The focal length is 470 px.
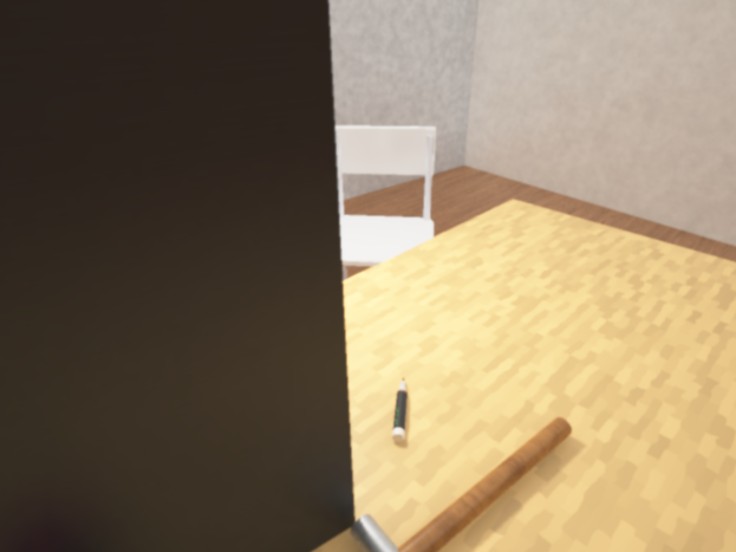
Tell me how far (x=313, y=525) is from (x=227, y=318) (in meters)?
0.263

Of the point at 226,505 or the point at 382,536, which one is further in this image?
the point at 382,536

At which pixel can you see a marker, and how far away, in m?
(399, 414), 0.601 m

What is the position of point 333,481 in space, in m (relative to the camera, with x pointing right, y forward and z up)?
(-0.032, 0.438, -0.193)

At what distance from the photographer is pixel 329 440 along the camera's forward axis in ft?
1.340

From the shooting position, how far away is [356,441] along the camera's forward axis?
58.4 cm

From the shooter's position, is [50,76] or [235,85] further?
[235,85]

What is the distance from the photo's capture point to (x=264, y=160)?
10.62 inches

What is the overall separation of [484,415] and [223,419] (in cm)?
39.2

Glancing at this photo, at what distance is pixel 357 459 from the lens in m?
0.561

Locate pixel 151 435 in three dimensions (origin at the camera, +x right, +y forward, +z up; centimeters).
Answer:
(-14.2, 30.7, -10.5)

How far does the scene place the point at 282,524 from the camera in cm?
42.3

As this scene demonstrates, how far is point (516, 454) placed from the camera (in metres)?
0.534

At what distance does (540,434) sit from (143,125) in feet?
1.731

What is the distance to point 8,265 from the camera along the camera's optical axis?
22.3 cm

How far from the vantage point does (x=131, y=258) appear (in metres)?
0.252

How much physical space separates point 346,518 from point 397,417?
0.150m

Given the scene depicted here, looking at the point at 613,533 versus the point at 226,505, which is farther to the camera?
the point at 613,533
